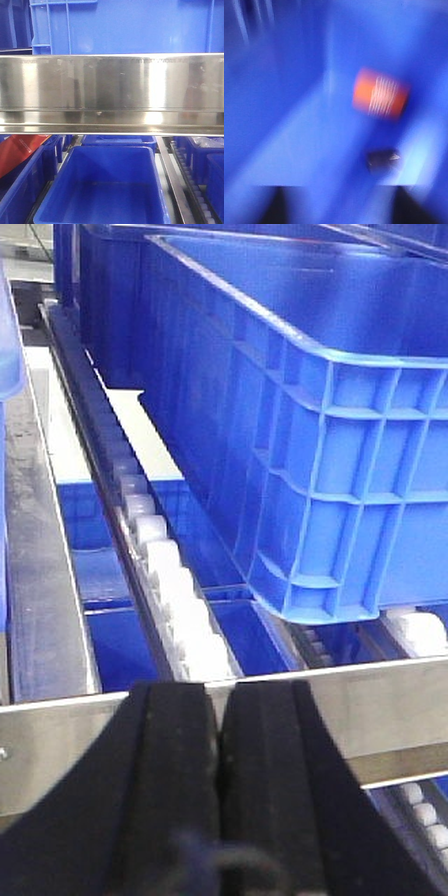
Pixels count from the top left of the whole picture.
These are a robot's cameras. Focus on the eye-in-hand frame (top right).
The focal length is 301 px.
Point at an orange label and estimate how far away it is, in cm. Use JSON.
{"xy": [380, 93], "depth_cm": 42.1}
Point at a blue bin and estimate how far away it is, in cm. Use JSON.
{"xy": [236, 129], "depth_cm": 33.5}
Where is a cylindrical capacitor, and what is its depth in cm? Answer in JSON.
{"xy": [381, 160], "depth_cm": 37.8}
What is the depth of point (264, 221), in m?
0.088
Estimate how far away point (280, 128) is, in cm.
41.1
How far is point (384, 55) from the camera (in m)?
0.428
